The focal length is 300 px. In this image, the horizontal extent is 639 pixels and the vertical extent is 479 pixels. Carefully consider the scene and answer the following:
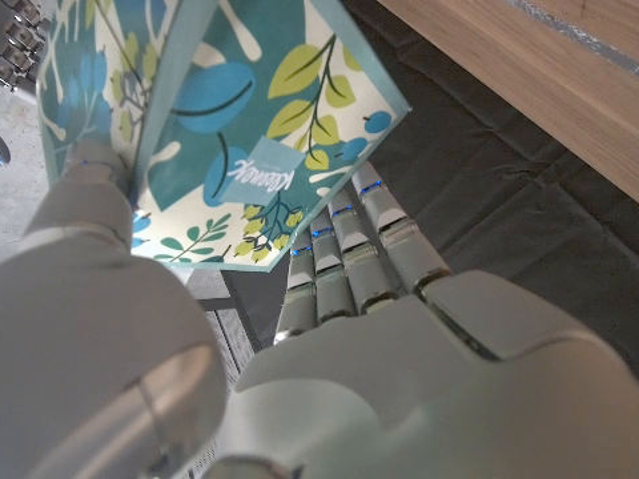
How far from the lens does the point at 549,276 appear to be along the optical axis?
48.9 centimetres

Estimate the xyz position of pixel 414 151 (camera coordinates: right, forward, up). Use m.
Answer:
(0.208, 0.646, 0.176)

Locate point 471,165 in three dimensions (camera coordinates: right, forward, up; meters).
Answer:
(0.298, 0.577, 0.132)

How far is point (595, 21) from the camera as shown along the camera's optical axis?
0.26m

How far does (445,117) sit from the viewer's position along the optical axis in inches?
24.25

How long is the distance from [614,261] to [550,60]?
0.30 m

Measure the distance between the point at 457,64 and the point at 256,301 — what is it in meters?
0.73

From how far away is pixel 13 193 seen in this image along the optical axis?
87.9cm

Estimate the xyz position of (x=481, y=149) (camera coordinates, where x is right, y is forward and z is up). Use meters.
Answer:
(0.312, 0.569, 0.159)

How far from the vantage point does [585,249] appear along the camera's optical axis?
46.6cm

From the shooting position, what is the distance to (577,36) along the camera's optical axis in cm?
29.0

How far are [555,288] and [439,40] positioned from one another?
18.73 inches

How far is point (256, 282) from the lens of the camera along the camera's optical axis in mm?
887

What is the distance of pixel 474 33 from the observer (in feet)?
1.51

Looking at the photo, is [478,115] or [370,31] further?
[370,31]

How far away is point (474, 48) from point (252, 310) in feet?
2.54

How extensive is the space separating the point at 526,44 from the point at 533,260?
0.31 metres

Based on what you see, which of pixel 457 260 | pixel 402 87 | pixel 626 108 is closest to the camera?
pixel 626 108

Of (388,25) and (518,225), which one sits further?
(388,25)

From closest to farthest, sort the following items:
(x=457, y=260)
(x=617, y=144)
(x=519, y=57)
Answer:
(x=617, y=144), (x=519, y=57), (x=457, y=260)

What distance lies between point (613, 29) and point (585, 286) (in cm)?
35.7

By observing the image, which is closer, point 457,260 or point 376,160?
point 457,260

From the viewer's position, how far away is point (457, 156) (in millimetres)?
593
